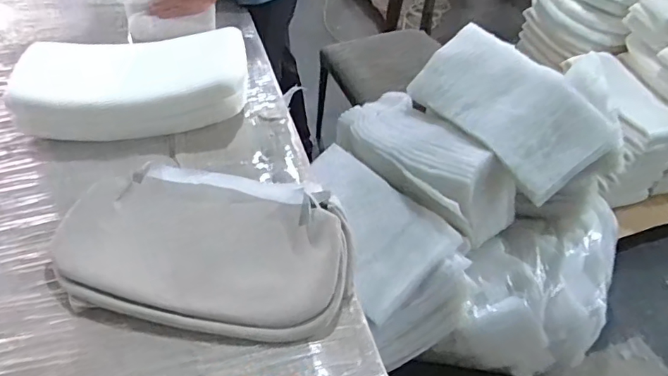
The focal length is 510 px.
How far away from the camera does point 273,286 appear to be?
767 millimetres

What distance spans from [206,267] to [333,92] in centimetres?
129.1

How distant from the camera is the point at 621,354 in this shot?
58.78 inches

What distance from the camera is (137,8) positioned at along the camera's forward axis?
4.168 ft

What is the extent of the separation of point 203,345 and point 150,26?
86.0cm

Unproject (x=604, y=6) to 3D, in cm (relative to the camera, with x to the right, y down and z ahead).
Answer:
(96.5, -64.6, 180.9)

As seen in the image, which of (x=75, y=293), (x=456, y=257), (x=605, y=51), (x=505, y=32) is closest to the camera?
(x=75, y=293)

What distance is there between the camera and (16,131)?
3.320 feet

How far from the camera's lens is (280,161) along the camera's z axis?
99.1cm

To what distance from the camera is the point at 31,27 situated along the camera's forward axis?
1290mm

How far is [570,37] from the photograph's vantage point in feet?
6.757

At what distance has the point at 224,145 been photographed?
1.012 metres

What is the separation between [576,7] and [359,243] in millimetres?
1378

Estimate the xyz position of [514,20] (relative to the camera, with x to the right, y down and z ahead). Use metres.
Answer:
(0.834, -0.779, 2.352)

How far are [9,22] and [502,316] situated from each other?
4.811 feet

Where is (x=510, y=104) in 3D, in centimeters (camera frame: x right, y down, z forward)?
(42.8, -20.3, 123.2)

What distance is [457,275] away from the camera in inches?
48.29

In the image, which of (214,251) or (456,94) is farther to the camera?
(456,94)

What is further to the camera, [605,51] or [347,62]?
[605,51]

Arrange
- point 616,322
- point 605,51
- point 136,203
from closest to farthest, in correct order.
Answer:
point 136,203 < point 616,322 < point 605,51

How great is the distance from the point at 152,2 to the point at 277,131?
506mm

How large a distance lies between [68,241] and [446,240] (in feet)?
2.615

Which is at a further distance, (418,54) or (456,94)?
(418,54)
